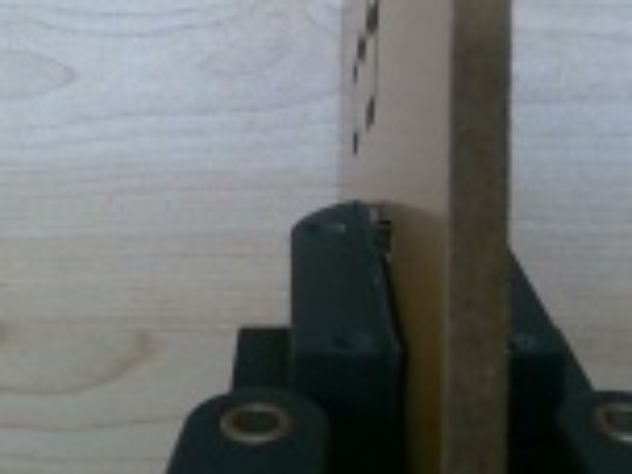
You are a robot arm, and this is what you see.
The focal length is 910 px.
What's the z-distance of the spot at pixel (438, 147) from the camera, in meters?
0.068 meters
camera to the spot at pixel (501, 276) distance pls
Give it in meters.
0.064 meters
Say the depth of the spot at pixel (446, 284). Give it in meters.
0.065 meters
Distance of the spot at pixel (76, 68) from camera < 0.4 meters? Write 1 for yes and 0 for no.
1
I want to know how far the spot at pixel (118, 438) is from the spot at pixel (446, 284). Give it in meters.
0.148 meters
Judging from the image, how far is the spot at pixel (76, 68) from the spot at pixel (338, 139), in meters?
0.061 meters
